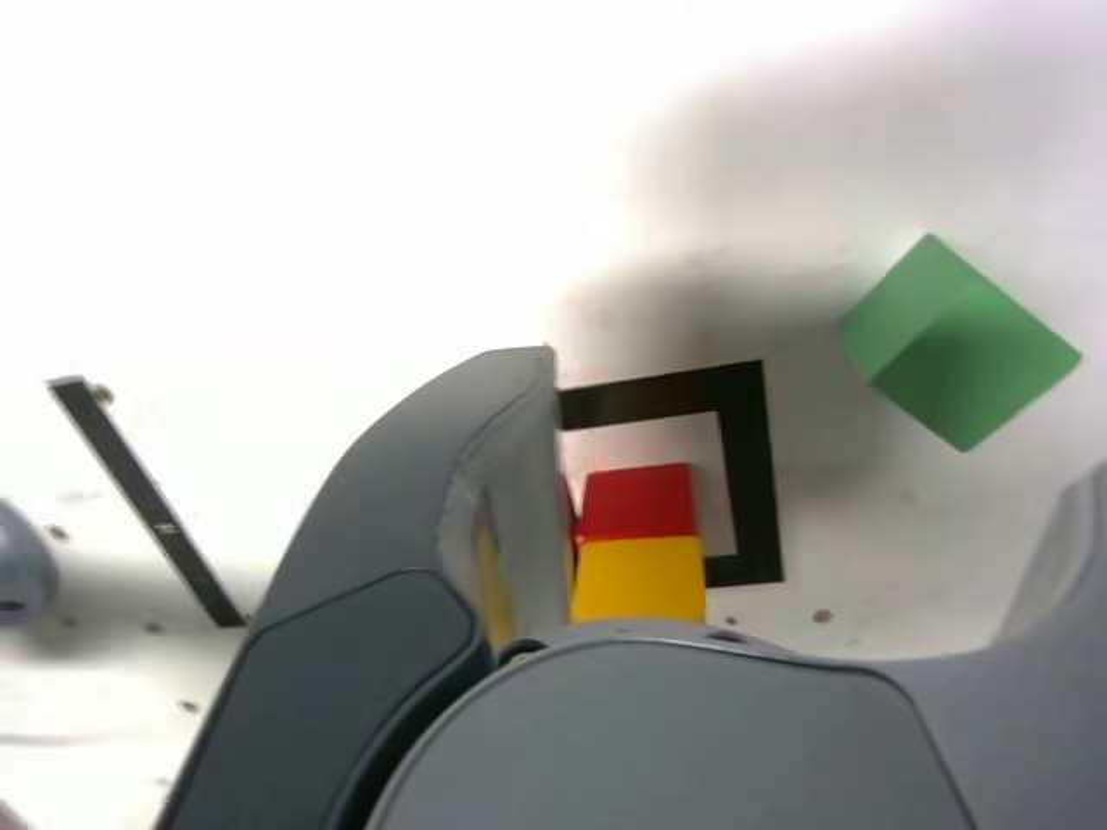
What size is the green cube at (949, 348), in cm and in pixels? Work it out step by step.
True size ≈ 5.4 cm
Edges: (874, 287), (1022, 407)
Apparent size = √((1022 − 874)² + (407 − 287)²) = 191 px
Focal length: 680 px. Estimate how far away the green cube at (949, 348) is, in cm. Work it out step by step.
Depth = focal length × true size ÷ apparent size = 680 × 5.4 ÷ 191 = 19.2 cm
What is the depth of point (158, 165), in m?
0.227
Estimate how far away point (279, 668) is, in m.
0.066
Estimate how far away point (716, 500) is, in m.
0.269
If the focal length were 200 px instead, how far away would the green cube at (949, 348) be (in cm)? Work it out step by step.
Depth = focal length × true size ÷ apparent size = 200 × 5.4 ÷ 191 = 5.7 cm
